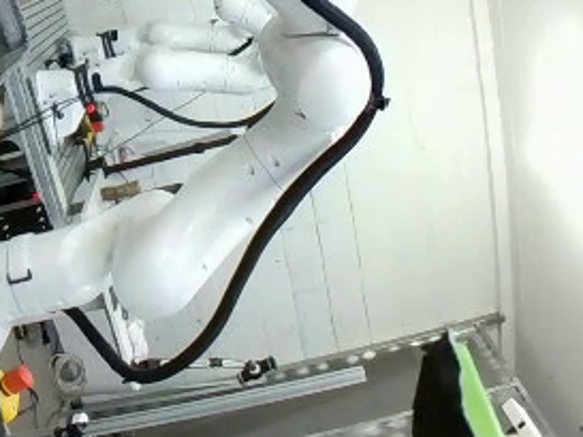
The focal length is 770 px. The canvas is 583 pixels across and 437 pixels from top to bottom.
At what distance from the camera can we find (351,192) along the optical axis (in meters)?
3.91

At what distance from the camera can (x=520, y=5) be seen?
3265mm

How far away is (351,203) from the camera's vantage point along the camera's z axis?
12.885 feet

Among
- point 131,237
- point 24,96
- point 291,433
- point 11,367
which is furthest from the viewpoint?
point 291,433

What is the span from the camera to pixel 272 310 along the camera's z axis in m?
4.03

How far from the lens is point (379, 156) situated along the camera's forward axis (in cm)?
386.6

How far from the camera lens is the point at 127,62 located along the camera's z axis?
7.127 feet

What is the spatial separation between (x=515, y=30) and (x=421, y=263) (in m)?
1.35

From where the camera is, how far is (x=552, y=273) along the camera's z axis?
11.605 ft

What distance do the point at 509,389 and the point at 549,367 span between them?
37.5 centimetres

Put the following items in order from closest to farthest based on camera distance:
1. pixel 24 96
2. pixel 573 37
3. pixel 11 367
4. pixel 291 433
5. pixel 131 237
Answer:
pixel 131 237, pixel 11 367, pixel 24 96, pixel 573 37, pixel 291 433

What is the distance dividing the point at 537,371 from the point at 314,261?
1.30m

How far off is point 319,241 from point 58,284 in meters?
3.02

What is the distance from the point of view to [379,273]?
4084 millimetres

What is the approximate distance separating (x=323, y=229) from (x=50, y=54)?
1939 mm

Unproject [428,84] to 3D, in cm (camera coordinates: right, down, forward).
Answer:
(68.7, -65.3, 377.0)

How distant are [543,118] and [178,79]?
73.84 inches

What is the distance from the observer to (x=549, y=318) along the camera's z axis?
143.10 inches

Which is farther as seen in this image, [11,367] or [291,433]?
[291,433]

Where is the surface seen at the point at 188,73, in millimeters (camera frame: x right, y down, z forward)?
(-282, -405, 2124)

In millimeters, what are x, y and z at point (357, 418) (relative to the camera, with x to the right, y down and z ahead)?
(356, 1023, 3885)

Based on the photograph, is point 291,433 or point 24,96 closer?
point 24,96
